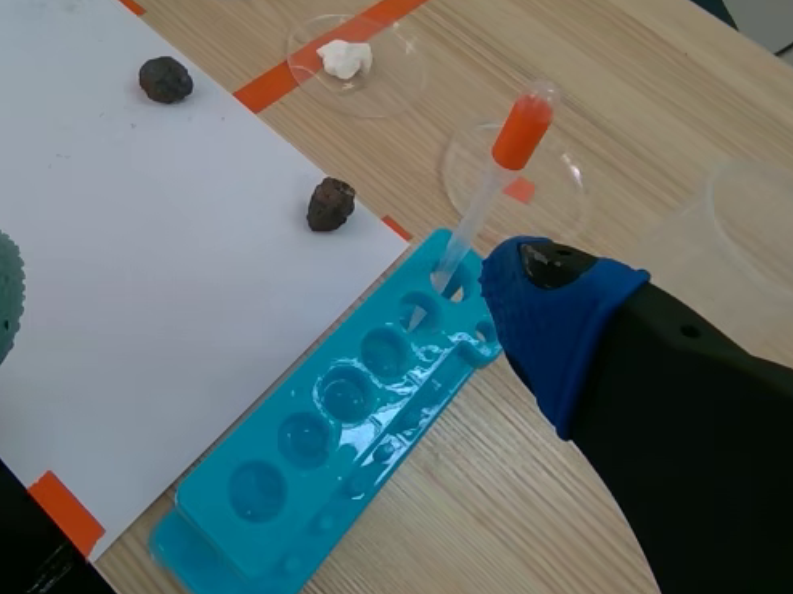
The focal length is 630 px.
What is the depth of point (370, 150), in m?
0.382
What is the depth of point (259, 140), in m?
0.368
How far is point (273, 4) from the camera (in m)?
0.430
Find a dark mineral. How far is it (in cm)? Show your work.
Position in the image: (329, 209)
Edge pixels: (324, 230), (339, 180)
Size in the image = sqrt((339 - 324)**2 + (230 - 180)**2) = 52 px
Real size ~ 2.7 cm
Depth = focal length * real size / size in the image = 630 * 2.7 / 52 = 32.7 cm
